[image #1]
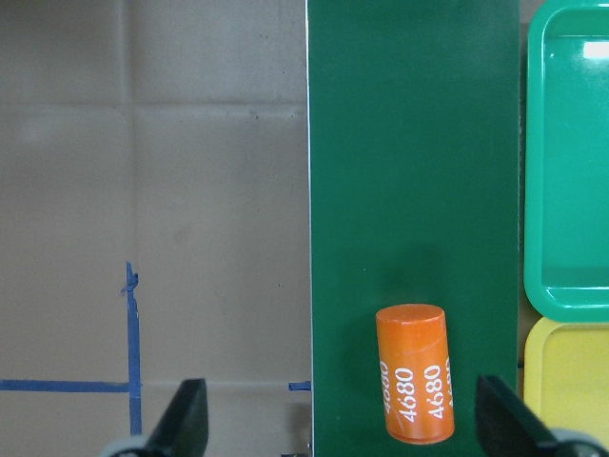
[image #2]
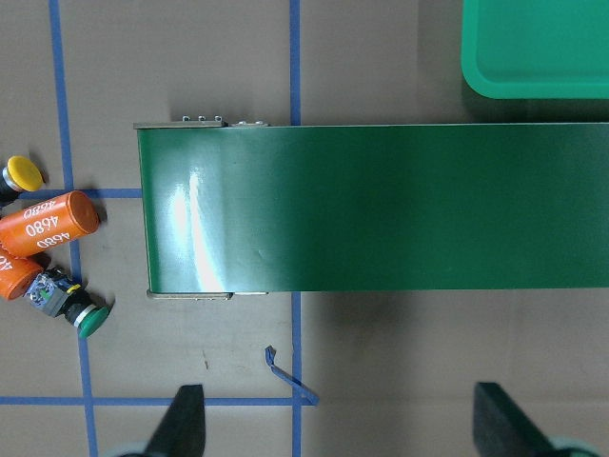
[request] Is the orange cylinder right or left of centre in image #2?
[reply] left
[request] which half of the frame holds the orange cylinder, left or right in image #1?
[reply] right
